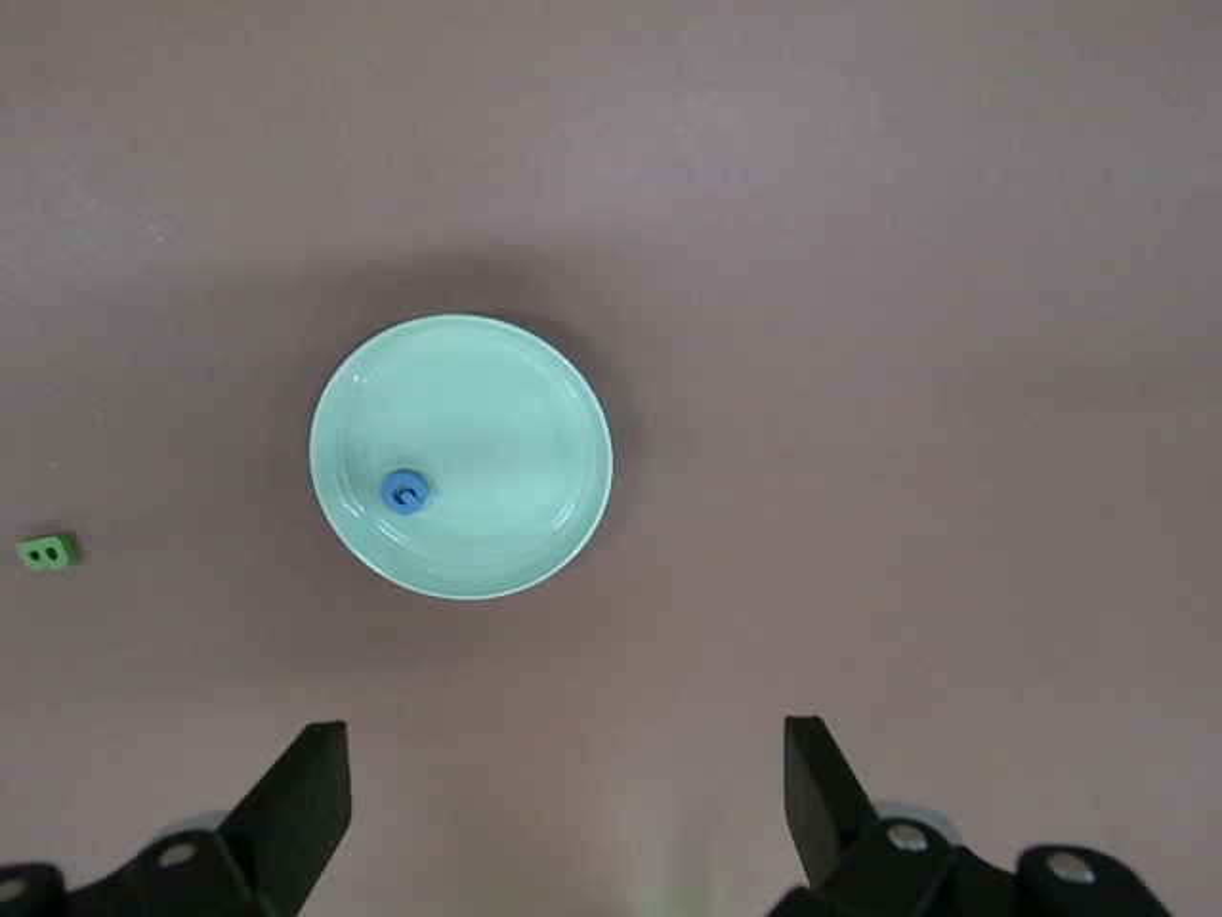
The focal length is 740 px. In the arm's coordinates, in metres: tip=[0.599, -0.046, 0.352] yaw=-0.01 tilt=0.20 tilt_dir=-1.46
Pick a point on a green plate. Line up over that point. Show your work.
Green plate: at (461, 400)
Going straight down, the gripper lands at: (580, 395)
Gap right in the picture ≈ -0.079 m
Gap up in the picture ≈ -0.005 m
Picture right, in the arm's axes = (cos(yaw), sin(yaw)) = (cos(-0.01), sin(-0.01)) = (1.000, -0.010)
Picture up, in the arm's axes = (-sin(yaw), cos(yaw)) = (0.010, 1.000)
Move = gap right × picture right + gap up × picture up = -0.079 × (1.000, -0.010) + (-0.005) × (0.010, 1.000) = (-0.079, -0.004) m
New position = tip + move = (0.599, -0.046) + (-0.079, -0.004) = (0.520, -0.050) m
Distance to move = √((-0.079)² + (-0.004)²) = 0.079 m
Already lined up (within 0.02 m)? 0.079 ≥ 0.02, so no
